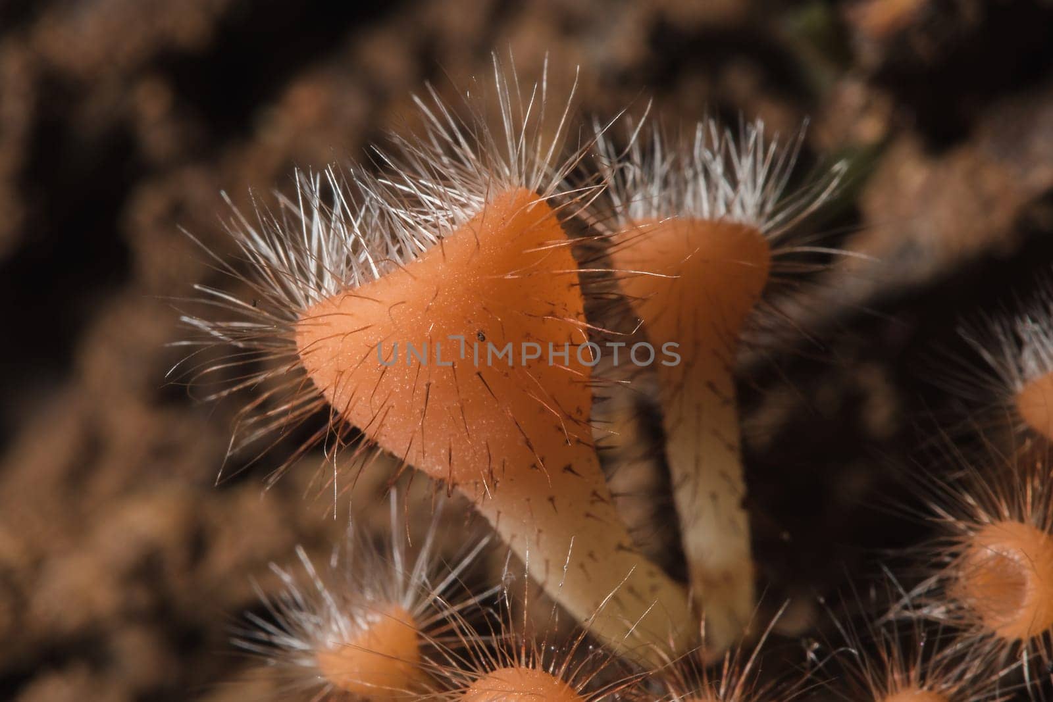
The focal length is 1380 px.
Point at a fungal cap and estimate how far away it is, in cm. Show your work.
Location: (473, 306)
Edge pixels: (345, 420), (576, 268)
Size in pixels = sqrt((576 - 345)^2 + (420 - 268)^2) = 277 px
Physical size: about 1.2 cm
Depth = focal length * physical size / size in pixels = 1380 * 1.2 / 277 = 6.0 cm
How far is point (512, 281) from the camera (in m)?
0.06
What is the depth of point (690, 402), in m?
0.07
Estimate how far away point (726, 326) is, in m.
0.07
